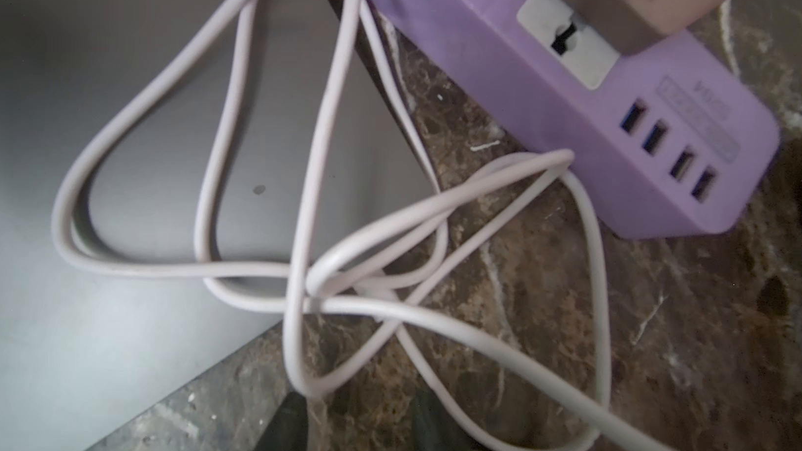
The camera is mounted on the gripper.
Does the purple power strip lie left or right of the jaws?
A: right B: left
A
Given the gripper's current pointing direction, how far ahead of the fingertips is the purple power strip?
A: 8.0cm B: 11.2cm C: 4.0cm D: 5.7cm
C
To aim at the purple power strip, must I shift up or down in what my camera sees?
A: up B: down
A
